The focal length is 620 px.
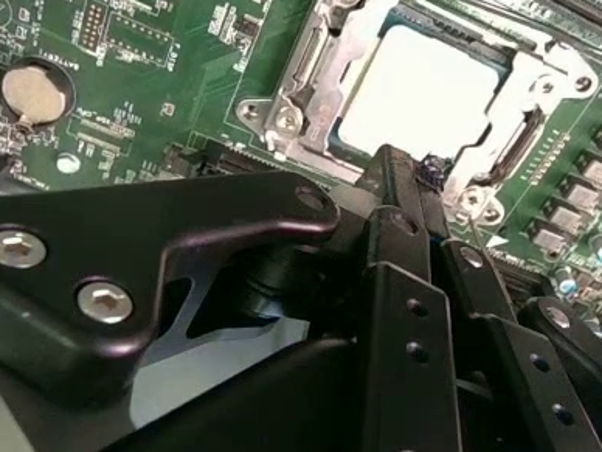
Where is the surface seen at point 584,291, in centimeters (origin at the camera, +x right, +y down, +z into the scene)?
(11.3, 2.6, 23.6)

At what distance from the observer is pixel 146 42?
19.8cm

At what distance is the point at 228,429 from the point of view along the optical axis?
0.069 m

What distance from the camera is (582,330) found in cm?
11.2

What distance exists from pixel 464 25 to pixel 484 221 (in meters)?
0.073

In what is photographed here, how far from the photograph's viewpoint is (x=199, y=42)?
0.643ft

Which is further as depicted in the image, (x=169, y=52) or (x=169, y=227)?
(x=169, y=52)

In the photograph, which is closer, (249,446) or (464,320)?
(249,446)

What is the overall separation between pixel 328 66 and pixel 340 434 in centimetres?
13.8

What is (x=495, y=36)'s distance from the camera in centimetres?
18.3

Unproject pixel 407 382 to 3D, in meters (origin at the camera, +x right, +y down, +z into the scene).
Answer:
(0.013, 0.019, 0.075)

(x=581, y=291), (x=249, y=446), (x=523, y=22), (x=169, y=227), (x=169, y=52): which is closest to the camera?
(x=249, y=446)

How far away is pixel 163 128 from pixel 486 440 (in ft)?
0.538

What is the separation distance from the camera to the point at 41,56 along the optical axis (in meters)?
0.204

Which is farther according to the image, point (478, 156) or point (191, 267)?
point (478, 156)

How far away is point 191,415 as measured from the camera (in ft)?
0.229

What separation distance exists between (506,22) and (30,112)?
15.6cm

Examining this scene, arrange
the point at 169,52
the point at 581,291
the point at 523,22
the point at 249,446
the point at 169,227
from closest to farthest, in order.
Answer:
the point at 249,446
the point at 169,227
the point at 523,22
the point at 169,52
the point at 581,291

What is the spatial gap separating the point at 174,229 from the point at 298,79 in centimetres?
11.6

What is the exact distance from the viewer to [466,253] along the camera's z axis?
0.401 feet

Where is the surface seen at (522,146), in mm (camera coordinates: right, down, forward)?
(73, -26, 198)

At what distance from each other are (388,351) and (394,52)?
0.126 m

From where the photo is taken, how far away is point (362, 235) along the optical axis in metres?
0.117
